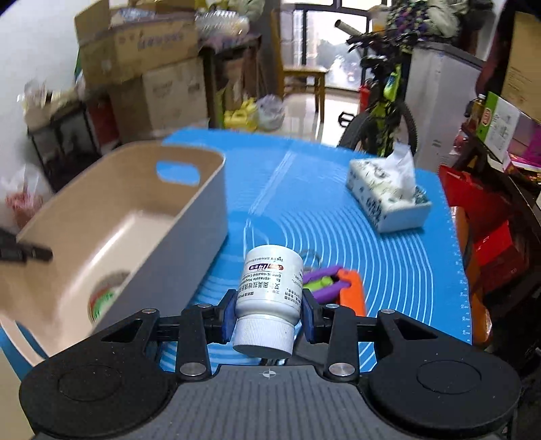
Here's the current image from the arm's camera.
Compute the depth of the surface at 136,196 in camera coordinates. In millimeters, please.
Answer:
Maybe 363 millimeters.
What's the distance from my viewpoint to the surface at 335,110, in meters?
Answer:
2.138 meters.
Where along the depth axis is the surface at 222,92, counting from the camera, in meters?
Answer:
Depth: 1.301 meters.
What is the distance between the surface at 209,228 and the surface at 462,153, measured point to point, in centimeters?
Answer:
Approximately 121.1 centimeters.
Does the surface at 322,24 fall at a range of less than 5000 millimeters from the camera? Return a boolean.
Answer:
True
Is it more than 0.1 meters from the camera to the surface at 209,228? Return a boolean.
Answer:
True
